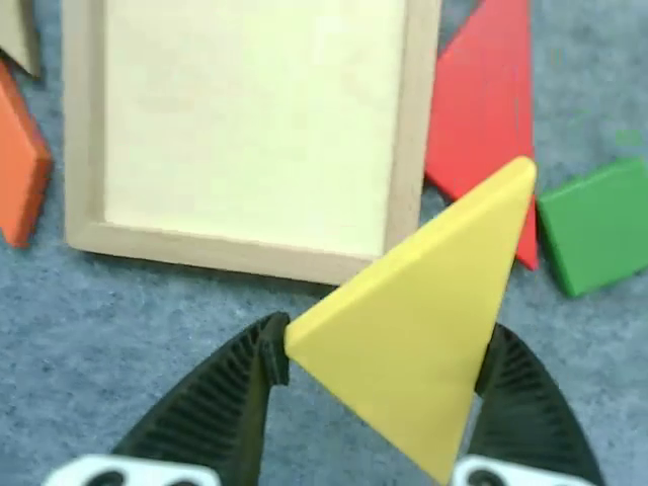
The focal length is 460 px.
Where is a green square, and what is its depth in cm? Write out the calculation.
Position in the image: (594, 218)
Edges: (585, 178), (622, 277)
Apparent size = √((622 - 585)² + (277 - 178)²) = 106 px
Real size ≈ 3.5 cm
Distance = focal length × real size / apparent size = 460 × 3.5 / 106 = 15.2 cm
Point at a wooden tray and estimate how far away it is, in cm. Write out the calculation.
Position in the image: (246, 136)
Edges: (65, 141), (425, 141)
Apparent size = 425 - 65 = 360 px
Real size ≈ 12.1 cm
Distance = focal length × real size / apparent size = 460 × 12.1 / 360 = 15.5 cm
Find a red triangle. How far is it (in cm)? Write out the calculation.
Position in the image: (482, 108)
Edges: (433, 99), (532, 99)
Apparent size = 532 - 433 = 99 px
Real size ≈ 3.1 cm
Distance = focal length × real size / apparent size = 460 × 3.1 / 99 = 14.4 cm
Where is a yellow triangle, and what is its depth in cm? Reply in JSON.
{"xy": [395, 343], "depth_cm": 10.9}
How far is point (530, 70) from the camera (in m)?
0.147
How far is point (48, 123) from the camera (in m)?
0.164
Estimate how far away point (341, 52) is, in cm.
14.7
